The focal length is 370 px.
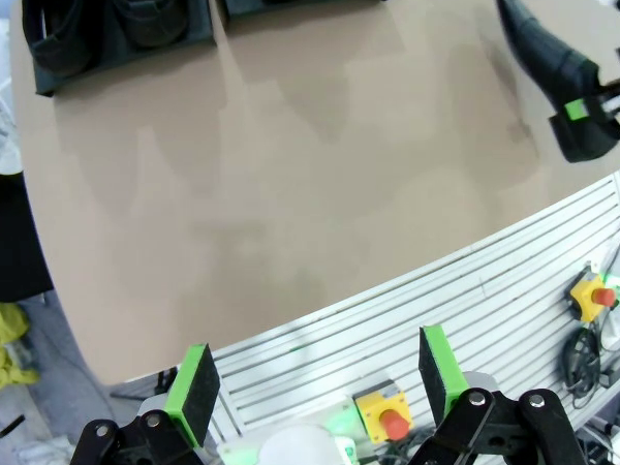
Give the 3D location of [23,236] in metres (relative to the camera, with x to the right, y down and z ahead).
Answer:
(-0.773, 0.005, 0.800)

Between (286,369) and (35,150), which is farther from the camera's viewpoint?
(286,369)

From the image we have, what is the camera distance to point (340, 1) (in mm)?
435

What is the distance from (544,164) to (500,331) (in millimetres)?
321

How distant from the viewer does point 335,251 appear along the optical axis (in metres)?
0.43

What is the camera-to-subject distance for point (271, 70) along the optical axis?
1.386ft

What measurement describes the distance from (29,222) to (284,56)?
83.3 centimetres

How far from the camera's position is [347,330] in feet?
1.90

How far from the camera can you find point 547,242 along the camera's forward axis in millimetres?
643

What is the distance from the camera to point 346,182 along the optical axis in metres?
0.44

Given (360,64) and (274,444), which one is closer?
(360,64)

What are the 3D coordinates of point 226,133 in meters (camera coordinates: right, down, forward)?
(-0.096, -0.114, 0.415)

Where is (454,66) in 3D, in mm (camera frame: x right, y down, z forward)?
(201, -232, 462)

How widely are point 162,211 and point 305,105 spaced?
20.7 centimetres

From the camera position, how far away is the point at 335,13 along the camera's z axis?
434mm

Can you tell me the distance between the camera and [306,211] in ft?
1.41

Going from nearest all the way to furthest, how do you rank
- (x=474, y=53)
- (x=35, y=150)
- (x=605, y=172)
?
(x=35, y=150)
(x=474, y=53)
(x=605, y=172)

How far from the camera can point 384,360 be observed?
1.934ft

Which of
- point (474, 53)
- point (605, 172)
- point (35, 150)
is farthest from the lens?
point (605, 172)

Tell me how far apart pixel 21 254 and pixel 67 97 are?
67.6cm

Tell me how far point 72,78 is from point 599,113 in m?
0.59

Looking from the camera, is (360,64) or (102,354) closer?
(102,354)

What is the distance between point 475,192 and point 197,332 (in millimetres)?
393
